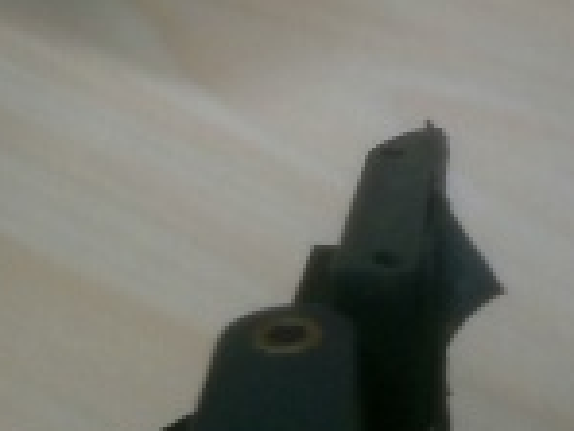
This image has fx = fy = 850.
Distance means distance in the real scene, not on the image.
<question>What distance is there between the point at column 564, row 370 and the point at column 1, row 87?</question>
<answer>About 161 millimeters</answer>
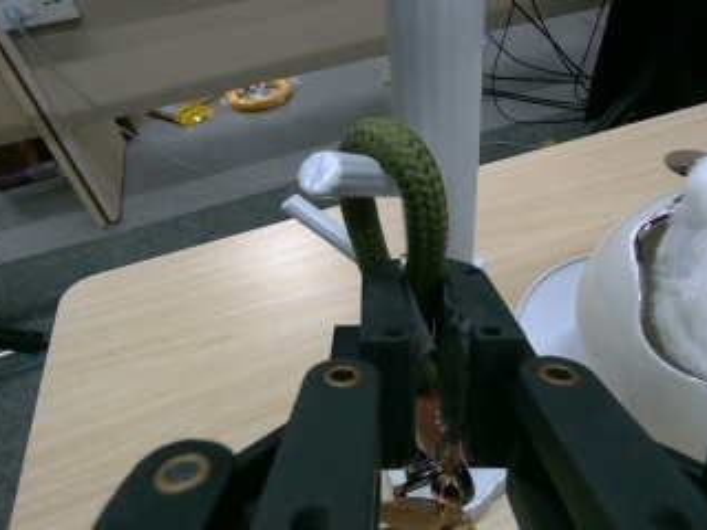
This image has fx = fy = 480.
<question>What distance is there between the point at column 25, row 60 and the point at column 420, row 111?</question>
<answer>About 1513 millimeters</answer>
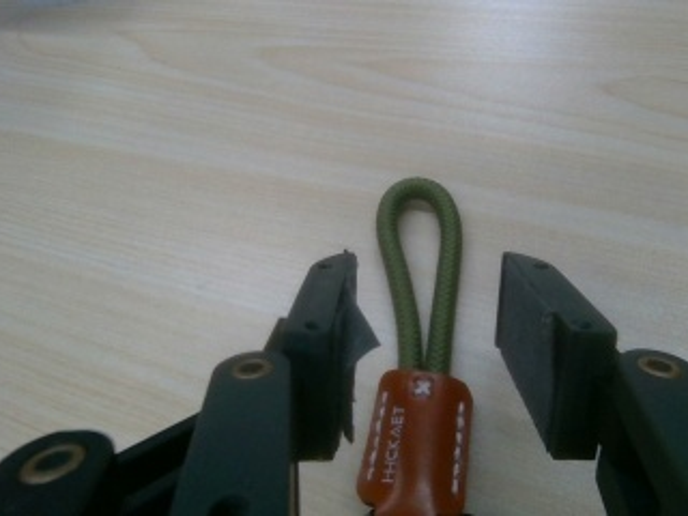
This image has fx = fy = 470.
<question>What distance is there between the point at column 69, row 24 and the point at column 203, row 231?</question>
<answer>About 162 millimeters</answer>
